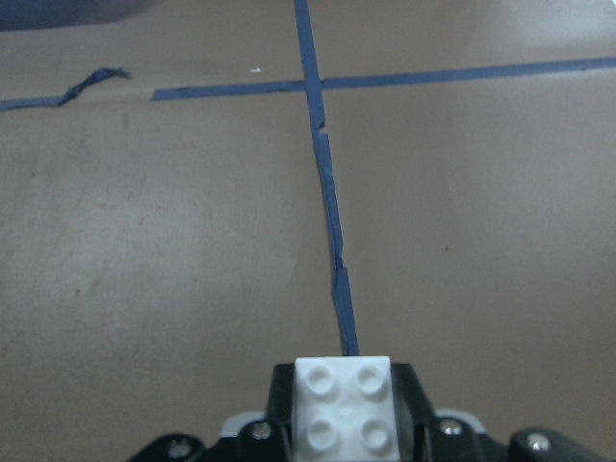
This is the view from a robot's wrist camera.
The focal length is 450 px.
Identify whichever of pixel (66,395) and pixel (143,168) lies farther from the camera.
Answer: Pixel (143,168)
What is the depth value of pixel (372,338)?
Answer: 21.7 centimeters
Estimate the distance from the camera to pixel (301,442).
Answer: 14.0 centimeters
Compared with pixel (140,350), is pixel (151,222) closer to the camera? Return a boolean.
Answer: False
What is the distance between the camera and pixel (583,279)?
Answer: 23.2 centimeters
What distance separates pixel (301,442) from pixel (143,168)?
Answer: 18.7 centimeters
